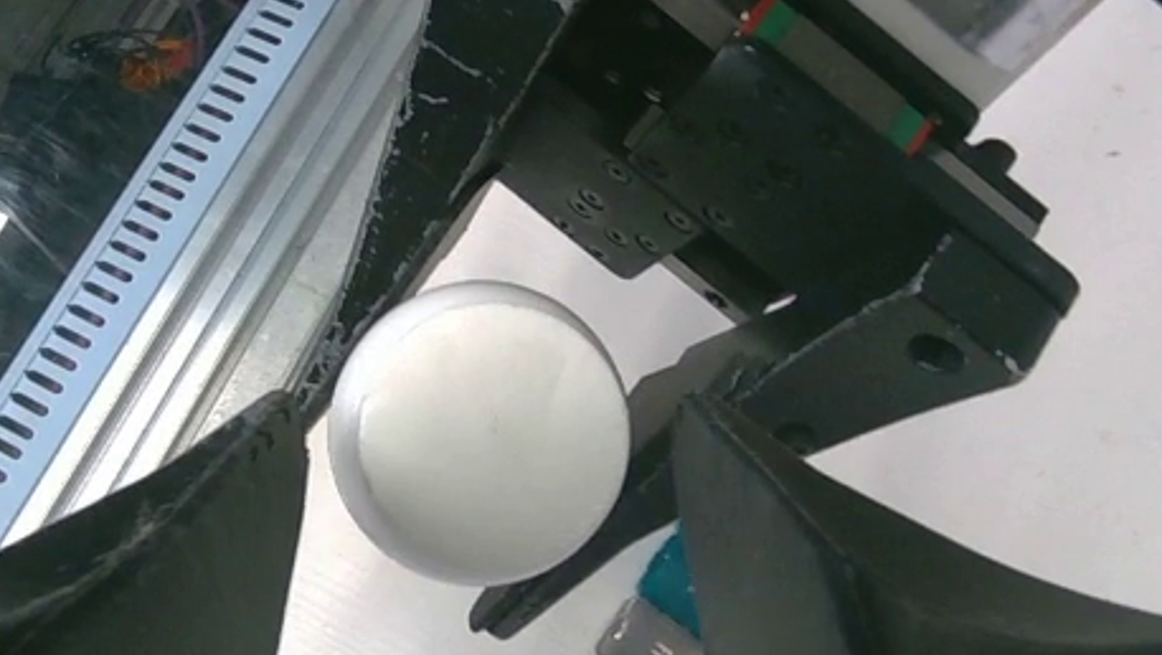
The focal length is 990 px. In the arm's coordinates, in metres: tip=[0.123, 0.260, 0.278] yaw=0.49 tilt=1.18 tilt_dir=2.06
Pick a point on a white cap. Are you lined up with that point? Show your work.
White cap: at (478, 420)
Going straight down, the gripper lands at: (491, 415)
Error right in the image ~ -0.001 m
Error up in the image ~ -0.003 m
Image right, in the arm's axes = (cos(yaw), sin(yaw)) = (cos(0.49), sin(0.49)) = (0.882, 0.471)
Image up, in the arm's axes = (-sin(yaw), cos(yaw)) = (-0.471, 0.882)
Move = error right * image right + error up * image up = -0.001 * (0.882, 0.471) + (-0.003) * (-0.471, 0.882) = (0.001, -0.003) m
Target = tip + move = (0.123, 0.260) + (0.001, -0.003) = (0.124, 0.257) m
Distance to move = sqrt(0.001**2 + (-0.003)**2) = 0.003 m
Lined up (within 0.02 m)? 0.003 < 0.02, so yes
